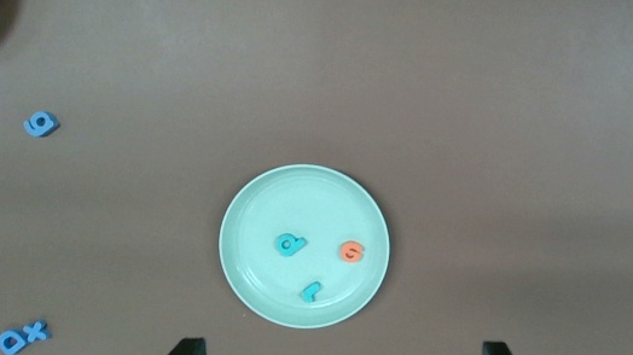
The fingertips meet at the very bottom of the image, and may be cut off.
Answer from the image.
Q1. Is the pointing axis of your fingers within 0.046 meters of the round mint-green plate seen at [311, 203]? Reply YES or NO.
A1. NO.

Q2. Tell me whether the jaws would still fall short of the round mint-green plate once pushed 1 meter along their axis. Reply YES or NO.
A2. NO.

